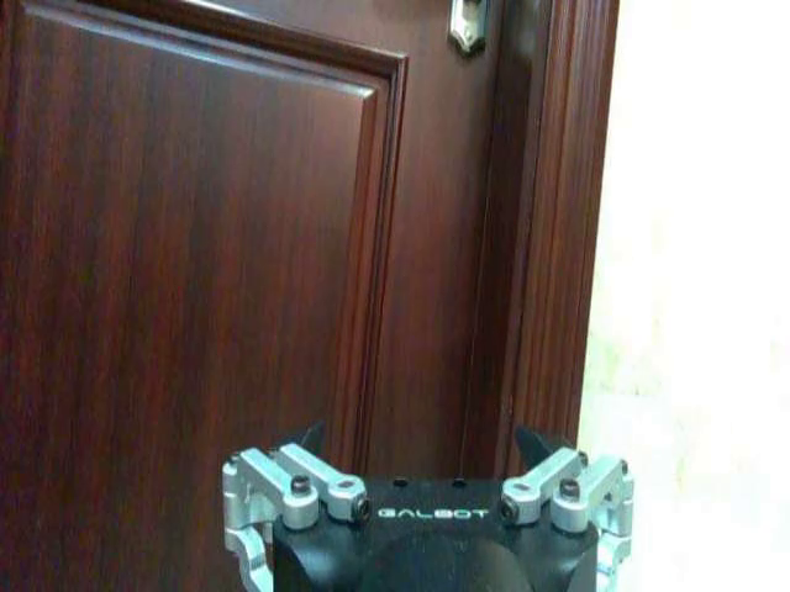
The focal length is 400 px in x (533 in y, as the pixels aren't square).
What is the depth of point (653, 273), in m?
0.433
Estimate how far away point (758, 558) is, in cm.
45.6
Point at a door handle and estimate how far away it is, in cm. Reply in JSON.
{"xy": [470, 25], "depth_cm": 48.9}
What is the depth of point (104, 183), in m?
0.442
